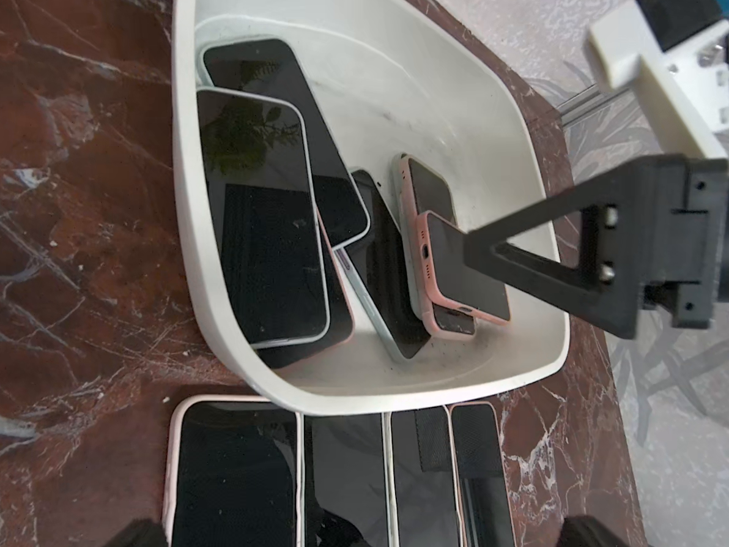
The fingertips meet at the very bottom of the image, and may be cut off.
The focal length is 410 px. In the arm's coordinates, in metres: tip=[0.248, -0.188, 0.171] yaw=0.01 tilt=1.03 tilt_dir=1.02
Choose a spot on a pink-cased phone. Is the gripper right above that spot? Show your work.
Pink-cased phone: at (427, 275)
Where the gripper would land: (154, 498)
Offset right in the picture: about 0.162 m
Offset up in the picture: about 0.144 m
Picture right, in the arm's axes = (cos(yaw), sin(yaw)) = (cos(0.01), sin(0.01)) = (1.000, 0.010)
Picture up, in the arm's axes = (-sin(yaw), cos(yaw)) = (-0.010, 1.000)
Move = offset right * picture right + offset up * picture up = 0.162 * (1.000, 0.010) + 0.144 * (-0.010, 1.000) = (0.161, 0.146) m
New position = tip + move = (0.248, -0.188) + (0.161, 0.146) = (0.409, -0.042) m
Distance to move = sqrt(0.161^2 + 0.146^2) = 0.217 m
Lined up (within 0.02 m)? 0.217 >= 0.02, so no
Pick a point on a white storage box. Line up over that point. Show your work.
White storage box: at (407, 95)
Where the gripper would land: (154, 498)
Offset right in the picture: about 0.169 m
Offset up in the picture: about 0.329 m
Picture right, in the arm's axes = (cos(yaw), sin(yaw)) = (cos(0.01), sin(0.01)) = (1.000, 0.010)
Picture up, in the arm's axes = (-sin(yaw), cos(yaw)) = (-0.010, 1.000)
Move = offset right * picture right + offset up * picture up = 0.169 * (1.000, 0.010) + 0.329 * (-0.010, 1.000) = (0.166, 0.331) m
New position = tip + move = (0.248, -0.188) + (0.166, 0.331) = (0.414, 0.143) m
Distance to move = sqrt(0.166^2 + 0.331^2) = 0.370 m
Lined up to begin with (within 0.02 m)? 0.370 >= 0.02, so no
